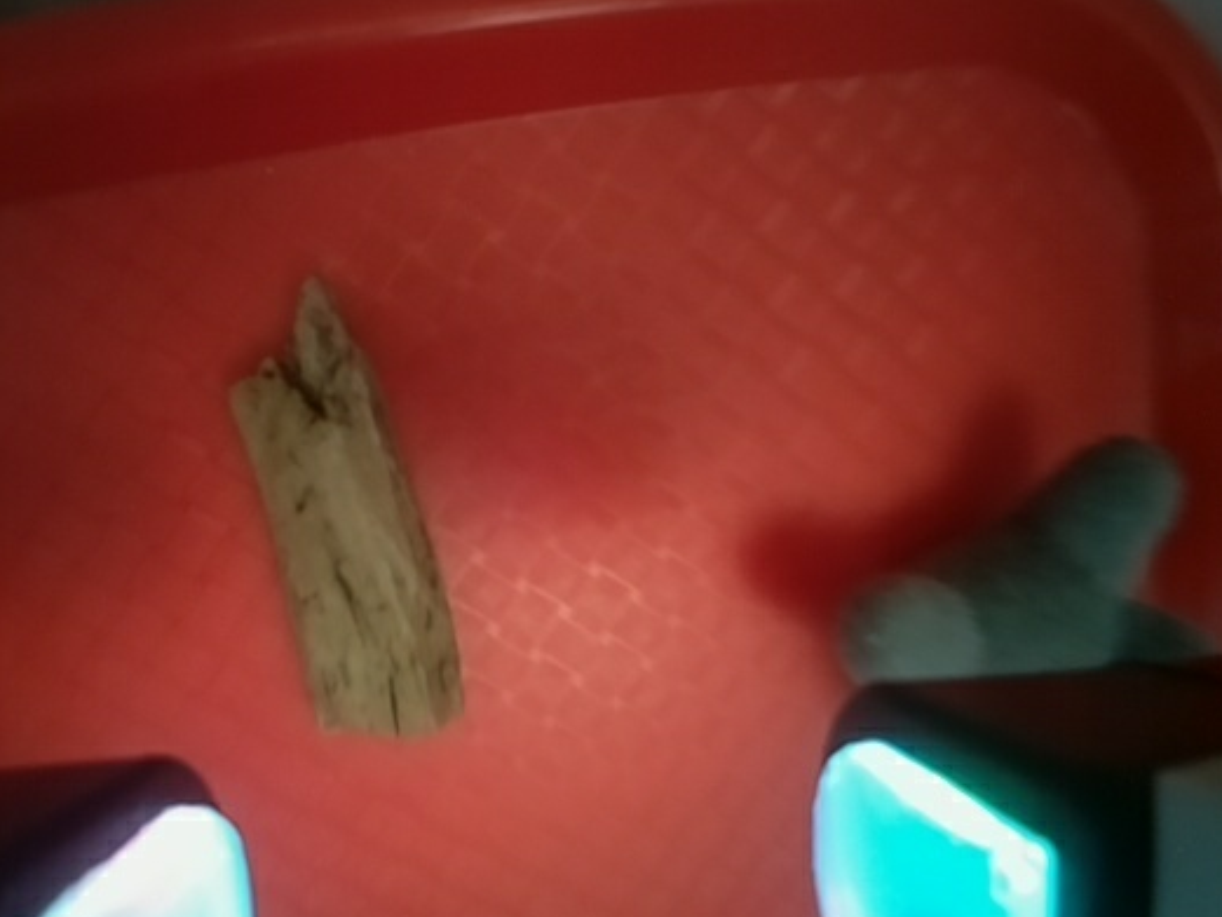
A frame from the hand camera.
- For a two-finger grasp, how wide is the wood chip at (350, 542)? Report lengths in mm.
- 20 mm
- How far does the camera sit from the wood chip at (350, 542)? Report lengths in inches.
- 4.0 in
